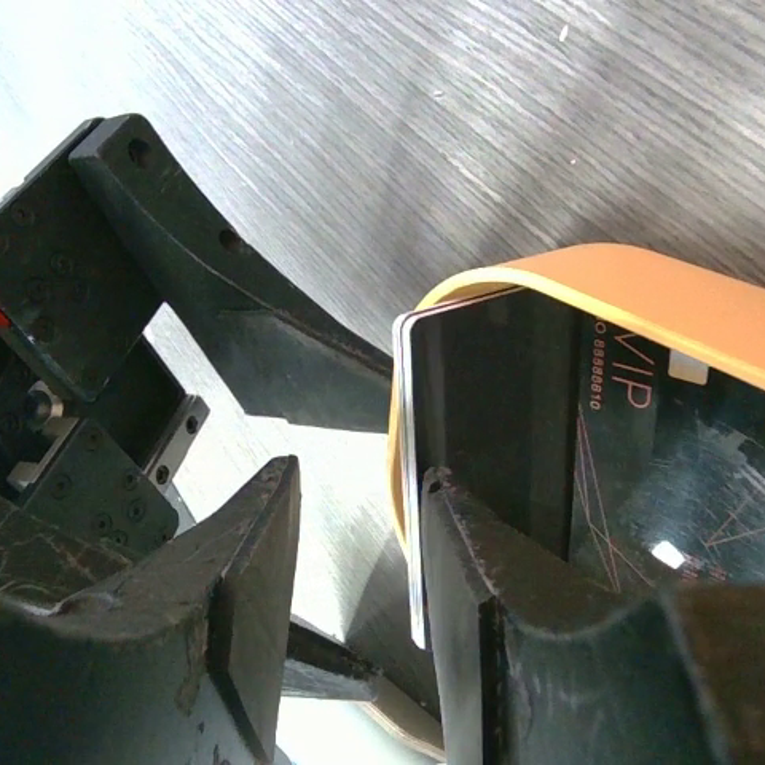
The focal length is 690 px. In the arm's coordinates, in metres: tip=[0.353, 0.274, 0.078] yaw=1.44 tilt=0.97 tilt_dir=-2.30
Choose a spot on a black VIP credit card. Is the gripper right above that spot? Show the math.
Black VIP credit card: pixel (697, 458)
Spot straight below the gripper: (548, 397)
Offset right in the image ~ 0.049 m
Offset up in the image ~ 0.006 m (measured in the arm's xy plane; from this camera angle, the point appears below the landing spot)
Image right, in the arm's axes = (cos(yaw), sin(yaw)) = (cos(1.44), sin(1.44)) = (0.130, 0.991)
Image up, in the arm's axes = (-sin(yaw), cos(yaw)) = (-0.991, 0.130)
Move = offset right * image right + offset up * image up = 0.049 * (0.130, 0.991) + 0.006 * (-0.991, 0.130) = (0.000, 0.049) m
Goal = tip + move = (0.353, 0.274) + (0.000, 0.049) = (0.353, 0.323) m
Length of the move = sqrt(0.000**2 + 0.049**2) = 0.049 m
Lined up (within 0.02 m)? 0.049 >= 0.02, so no
